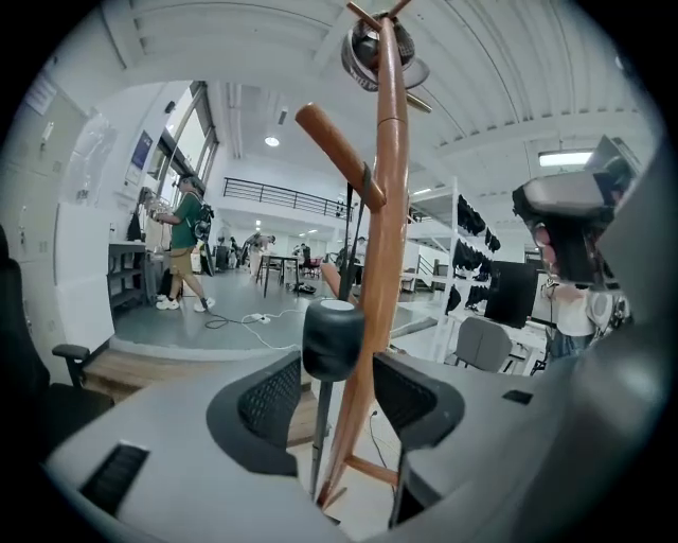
Could you work out the distance between the spot at pixel (x=458, y=207) and the spot at pixel (x=306, y=186), in cm?

about 599.4 cm

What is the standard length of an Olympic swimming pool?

50 metres

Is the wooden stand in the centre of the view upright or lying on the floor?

Upright

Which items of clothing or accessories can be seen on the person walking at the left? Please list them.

Green top, tan shorts, backpack, light-coloured shoes

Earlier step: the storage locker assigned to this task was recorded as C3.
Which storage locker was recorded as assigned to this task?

The assigned storage locker was recorded as C3.

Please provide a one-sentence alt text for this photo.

A fisheye view of a bright, white-walled workspace with a wooden coat stand in the foreground and people in the background.

